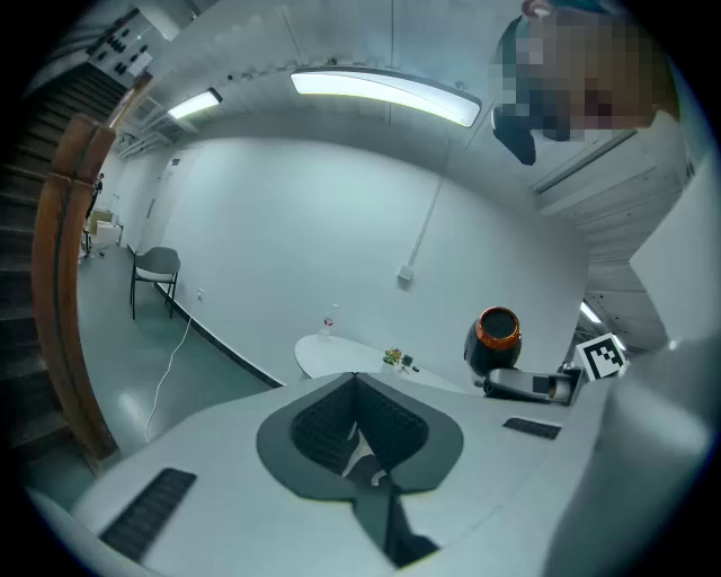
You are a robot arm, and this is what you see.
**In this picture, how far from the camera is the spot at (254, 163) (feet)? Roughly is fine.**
4 feet

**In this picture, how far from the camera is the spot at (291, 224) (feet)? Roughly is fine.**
4 feet

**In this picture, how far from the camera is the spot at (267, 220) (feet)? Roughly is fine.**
4 feet

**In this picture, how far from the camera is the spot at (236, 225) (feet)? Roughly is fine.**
4 feet

